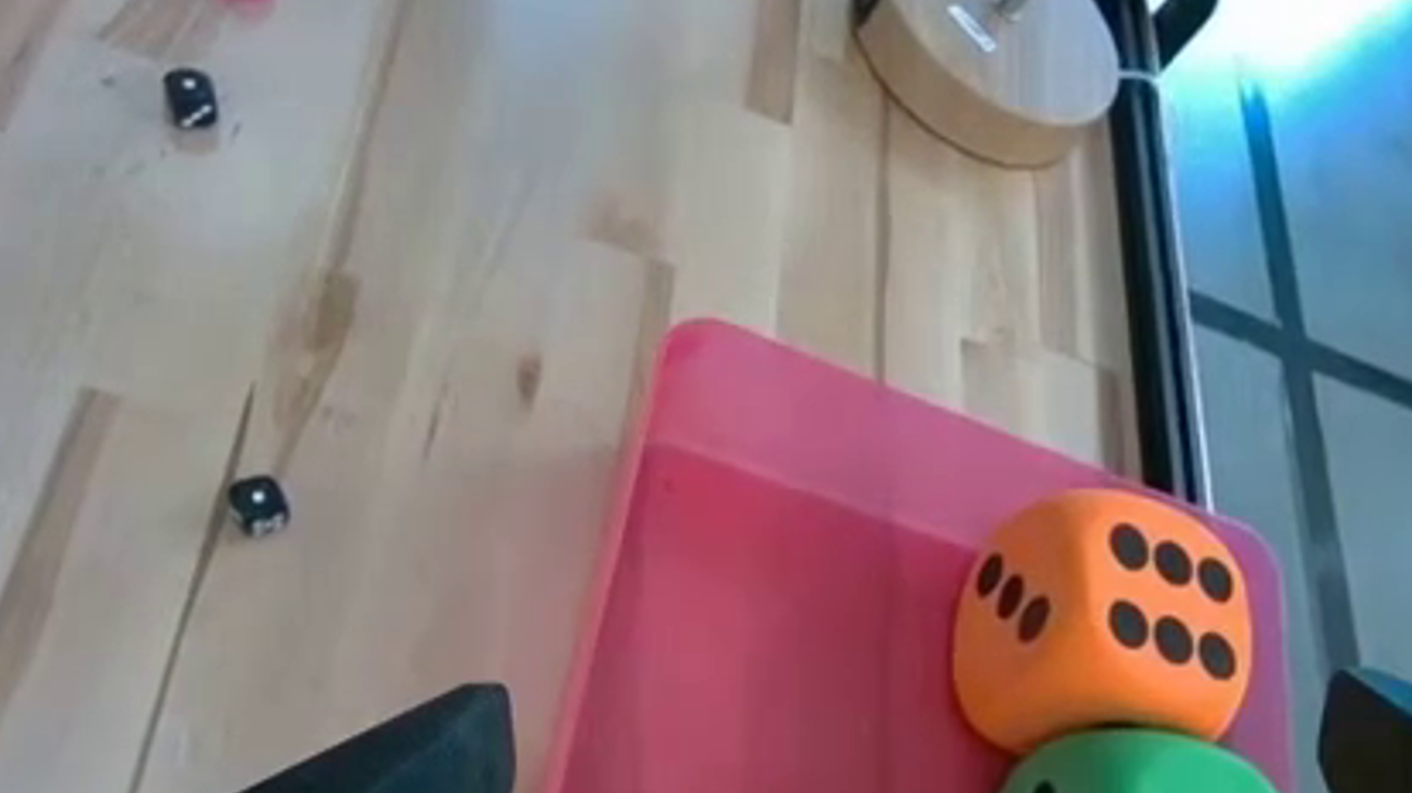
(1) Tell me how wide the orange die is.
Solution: A grasp on the orange die requires a jaw opening of about 10.3 cm.
